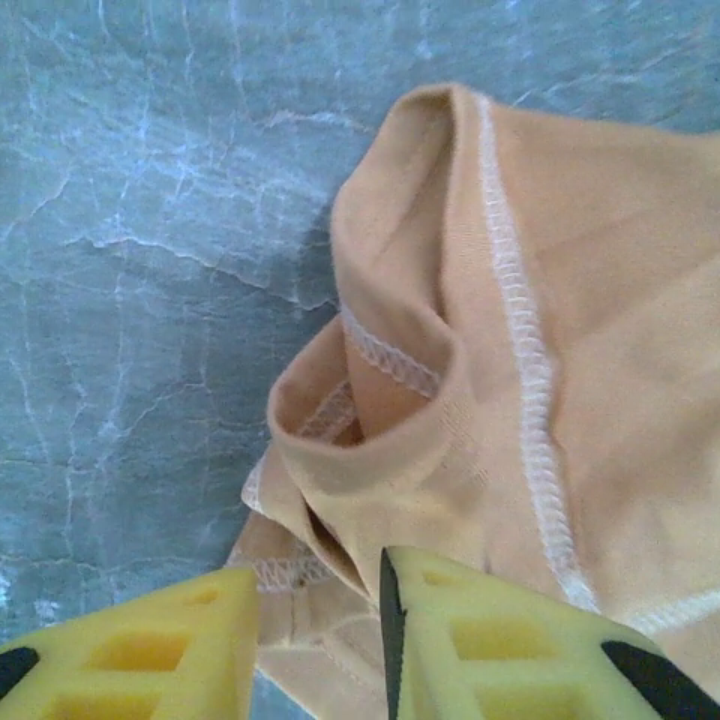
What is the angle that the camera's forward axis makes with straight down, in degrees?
13°
